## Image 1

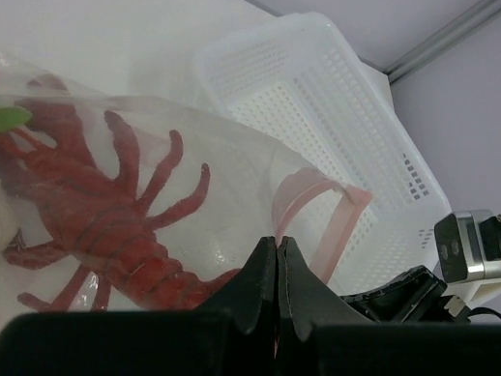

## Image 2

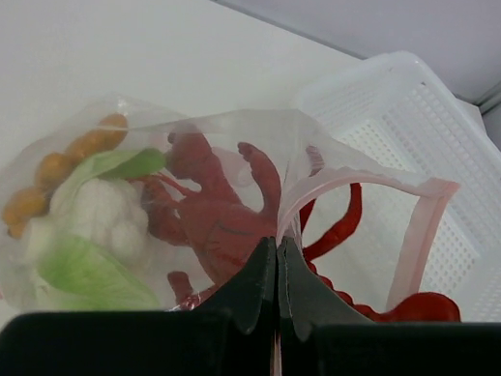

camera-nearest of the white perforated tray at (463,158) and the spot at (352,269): spot at (352,269)
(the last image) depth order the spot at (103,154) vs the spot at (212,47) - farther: spot at (212,47)
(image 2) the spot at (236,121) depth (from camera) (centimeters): 47.2
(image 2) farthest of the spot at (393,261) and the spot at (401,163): spot at (401,163)
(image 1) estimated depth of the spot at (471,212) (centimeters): 21.7
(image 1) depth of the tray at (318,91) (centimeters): 54.9
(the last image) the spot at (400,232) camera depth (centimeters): 48.9
